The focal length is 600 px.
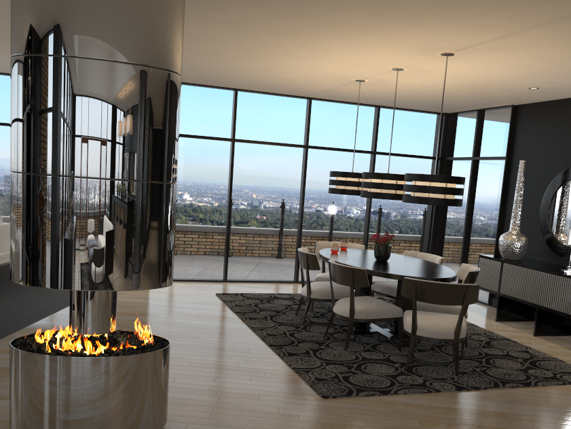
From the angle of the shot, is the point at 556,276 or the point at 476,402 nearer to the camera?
the point at 476,402

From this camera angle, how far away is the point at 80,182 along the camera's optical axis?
3.12 metres

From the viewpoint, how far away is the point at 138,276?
10.7ft

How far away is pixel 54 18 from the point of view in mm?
3069

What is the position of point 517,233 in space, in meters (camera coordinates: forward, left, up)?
(7.32, -2.84, -0.23)

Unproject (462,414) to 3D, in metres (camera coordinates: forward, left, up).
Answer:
(4.12, -1.25, -1.41)

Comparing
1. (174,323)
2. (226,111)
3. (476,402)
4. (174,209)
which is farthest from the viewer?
(226,111)

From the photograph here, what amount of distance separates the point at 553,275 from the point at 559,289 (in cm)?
18

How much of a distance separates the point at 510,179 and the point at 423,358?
12.2 feet

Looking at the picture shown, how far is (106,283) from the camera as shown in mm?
3181

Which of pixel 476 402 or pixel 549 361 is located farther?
pixel 549 361

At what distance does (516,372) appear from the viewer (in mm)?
5136

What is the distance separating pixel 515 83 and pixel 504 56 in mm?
1400

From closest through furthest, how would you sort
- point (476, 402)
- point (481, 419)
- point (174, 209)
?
point (174, 209)
point (481, 419)
point (476, 402)

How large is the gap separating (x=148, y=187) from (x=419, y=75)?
4127 millimetres

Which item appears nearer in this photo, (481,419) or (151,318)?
(481,419)

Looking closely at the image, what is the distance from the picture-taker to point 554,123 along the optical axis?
743 centimetres

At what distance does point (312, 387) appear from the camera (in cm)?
444

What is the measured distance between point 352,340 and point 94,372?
3.19 meters

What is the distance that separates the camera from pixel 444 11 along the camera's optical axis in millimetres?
4164

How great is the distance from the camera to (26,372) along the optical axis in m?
3.21

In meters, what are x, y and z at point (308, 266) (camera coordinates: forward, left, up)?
(6.28, -0.24, -0.54)

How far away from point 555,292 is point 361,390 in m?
3.08
